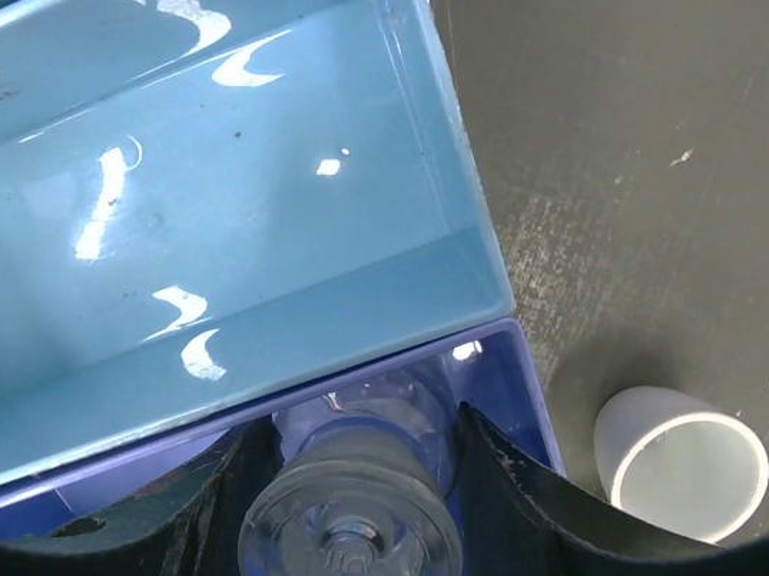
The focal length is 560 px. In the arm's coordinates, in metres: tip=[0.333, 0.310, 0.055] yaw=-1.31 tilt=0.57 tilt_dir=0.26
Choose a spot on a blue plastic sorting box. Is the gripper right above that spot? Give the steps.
Blue plastic sorting box: pixel (204, 205)
Where the gripper would land: (369, 421)
Gap right in the picture: about -0.048 m
Gap up in the picture: about 0.053 m
Picture right, in the arm's axes = (cos(yaw), sin(yaw)) = (cos(-1.31), sin(-1.31)) = (0.258, -0.966)
Picture up, in the arm's axes = (-sin(yaw), cos(yaw)) = (0.966, 0.258)
Move = gap right * picture right + gap up * picture up = -0.048 * (0.258, -0.966) + 0.053 * (0.966, 0.258) = (0.039, 0.060) m
New position = tip + move = (0.333, 0.310) + (0.039, 0.060) = (0.372, 0.370) m
Length of the move = sqrt(0.039^2 + 0.060^2) = 0.072 m
Lined up (within 0.02 m)? 0.072 >= 0.02, so no
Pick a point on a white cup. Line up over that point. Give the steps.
White cup: pixel (680, 466)
Where the gripper would land: (369, 421)
Gap right in the picture: about 0.100 m
Gap up in the picture: about -0.026 m
Picture right, in the arm's axes = (cos(yaw), sin(yaw)) = (cos(-1.31), sin(-1.31)) = (0.258, -0.966)
Picture up, in the arm's axes = (-sin(yaw), cos(yaw)) = (0.966, 0.258)
Move = gap right * picture right + gap up * picture up = 0.100 * (0.258, -0.966) + (-0.026) * (0.966, 0.258) = (0.001, -0.103) m
New position = tip + move = (0.333, 0.310) + (0.001, -0.103) = (0.334, 0.207) m
Length of the move = sqrt(0.001^2 + (-0.103)^2) = 0.103 m
Lined up before the move (within 0.02 m)? 0.103 >= 0.02, so no
